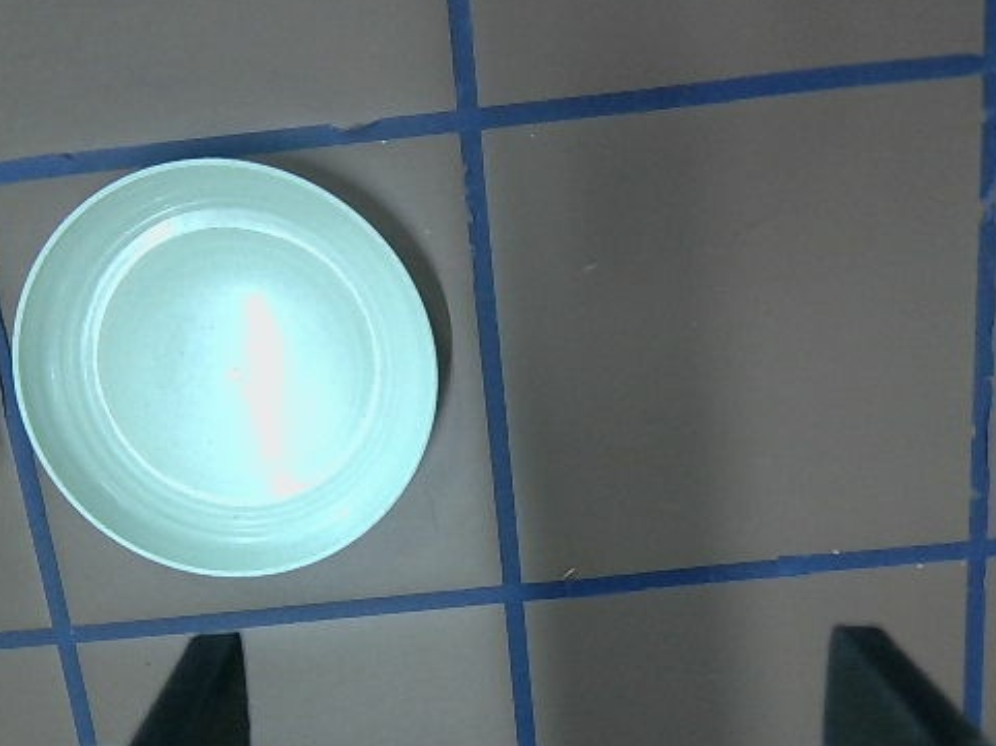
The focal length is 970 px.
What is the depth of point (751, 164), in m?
0.447
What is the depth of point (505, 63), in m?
0.437
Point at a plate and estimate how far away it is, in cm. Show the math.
Location: (226, 375)
Opposite edges: (31, 271), (417, 464)
Size in pixels = √((417 - 31)² + (464 - 271)²) = 432 px
Real size ≈ 19.7 cm
Depth = focal length × real size / size in pixels = 970 × 19.7 / 432 = 44.2 cm
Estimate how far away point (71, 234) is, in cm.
43.5
